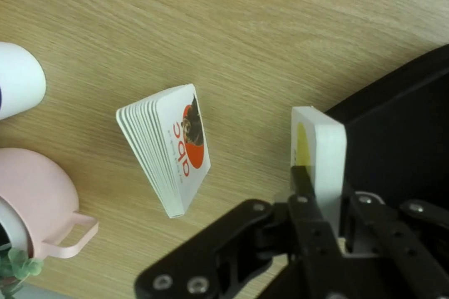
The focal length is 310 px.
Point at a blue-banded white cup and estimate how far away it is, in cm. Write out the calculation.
Position in the image: (20, 79)
Endpoints: (21, 47), (21, 112)
Size in the image = 112 - 47 = 65 px
True size ≈ 6.1 cm
Distance from the camera = focal length * true size / size in the image = 310 * 6.1 / 65 = 29.1 cm
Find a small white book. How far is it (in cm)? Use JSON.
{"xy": [184, 145], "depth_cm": 25.1}
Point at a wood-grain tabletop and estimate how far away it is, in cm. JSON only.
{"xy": [238, 62], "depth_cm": 29.1}
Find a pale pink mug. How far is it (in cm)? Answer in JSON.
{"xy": [43, 183], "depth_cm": 29.7}
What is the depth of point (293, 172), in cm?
16.3
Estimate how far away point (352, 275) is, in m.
0.087
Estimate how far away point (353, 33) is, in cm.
27.8
